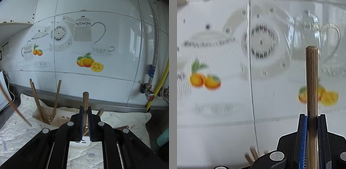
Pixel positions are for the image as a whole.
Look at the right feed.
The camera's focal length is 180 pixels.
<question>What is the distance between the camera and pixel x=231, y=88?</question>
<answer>0.369 metres.</answer>
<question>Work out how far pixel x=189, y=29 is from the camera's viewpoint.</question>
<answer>0.330 metres.</answer>
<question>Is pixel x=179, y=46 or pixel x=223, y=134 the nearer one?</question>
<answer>Pixel x=179, y=46.</answer>
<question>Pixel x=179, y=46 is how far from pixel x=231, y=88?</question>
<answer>0.135 metres.</answer>
